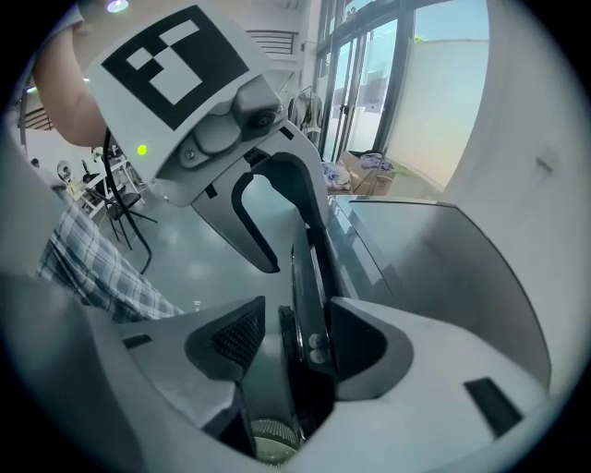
less depth (the point at (230, 194) vs the point at (337, 231)) - The point at (230, 194)
less depth (the point at (343, 115) vs the point at (254, 142)) - The point at (254, 142)
less depth (the point at (282, 160) vs the point at (357, 217)) - The point at (282, 160)
Distance (the point at (357, 217), the point at (282, 160)) - 102 mm
distance camera to the point at (245, 290) - 875 mm
distance the point at (254, 142) to the point at (343, 115) - 2456 mm
